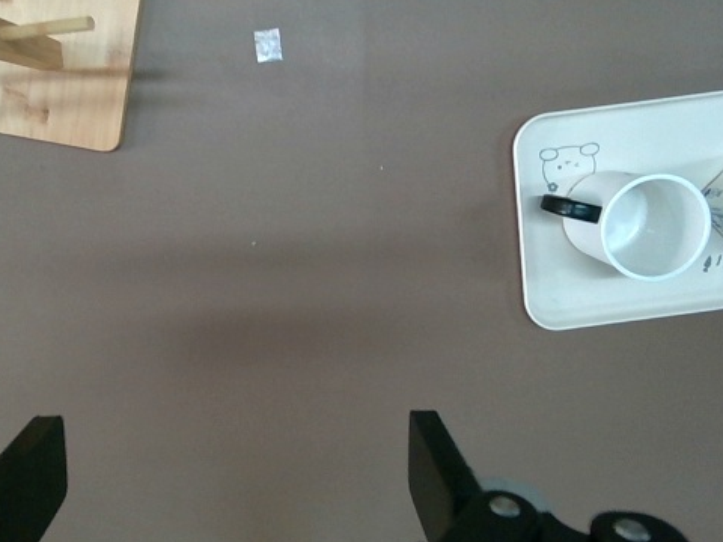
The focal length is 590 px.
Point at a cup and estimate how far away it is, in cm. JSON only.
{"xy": [642, 223], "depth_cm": 58.4}
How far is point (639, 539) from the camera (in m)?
0.092
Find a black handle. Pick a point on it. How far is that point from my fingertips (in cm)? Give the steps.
Where the fingertips would meet: at (240, 427), depth ≈ 16.4 cm
Black handle: at (555, 204), depth ≈ 55.2 cm
Ahead = object depth − fingertip depth = 55.2 − 16.4 = 38.8 cm
Right of the fingertips ≈ 27.4 cm
Down from the fingertips ≈ -6.5 cm
Total distance = √(ahead² + right² + down²) = √(38.8² + 27.4² + (-6.5)²) = 47.9 cm
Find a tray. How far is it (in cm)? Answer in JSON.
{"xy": [689, 136], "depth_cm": 57.2}
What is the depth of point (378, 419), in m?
0.609
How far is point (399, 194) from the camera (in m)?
0.579
